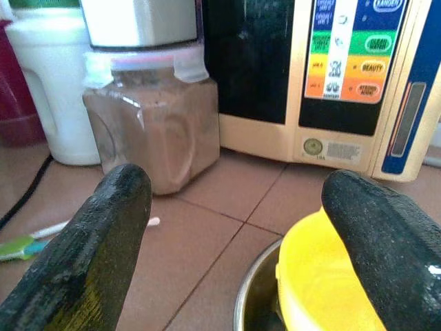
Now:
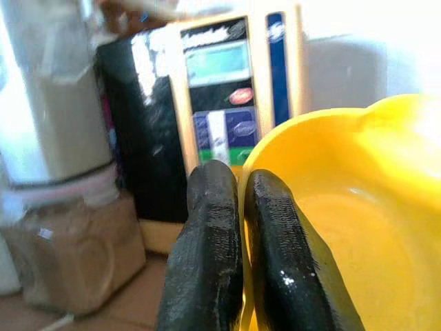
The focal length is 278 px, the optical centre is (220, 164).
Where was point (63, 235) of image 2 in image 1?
[151, 108]
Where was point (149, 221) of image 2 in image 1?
[228, 115]
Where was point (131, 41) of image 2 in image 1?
out of view
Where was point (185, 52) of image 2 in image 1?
out of view
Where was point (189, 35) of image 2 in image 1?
out of view
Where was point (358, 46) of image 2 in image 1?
out of view
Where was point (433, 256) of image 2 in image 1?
out of view
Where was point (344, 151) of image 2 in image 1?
out of view
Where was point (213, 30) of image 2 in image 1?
out of view
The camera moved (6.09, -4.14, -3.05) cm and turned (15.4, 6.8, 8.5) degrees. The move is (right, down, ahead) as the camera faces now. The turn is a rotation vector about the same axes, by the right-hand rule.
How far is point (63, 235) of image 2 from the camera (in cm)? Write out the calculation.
Same point in image 1: (151, 108)
Lens distortion: small
Corrected for the turn = (151, 108) rotated by (-15.4, -6.8, -8.5) degrees = (114, 196)
Shift in x = 114 − 63 = 51 px
Pixels from centre = 114 − 220 = -106 px
Depth = (focal length × move right − pixels from centre × move ahead) / shift = (278 × 6.09 − (-106) × (-3.05)) / 51 = (1693.02 − 323.3) / 51 = 1369.72 / 51 = 26.9 cm
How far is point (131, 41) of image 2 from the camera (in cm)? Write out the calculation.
Same point in image 1: out of view, so can't triangulate
Depth by eye ≈ 30.4 cm
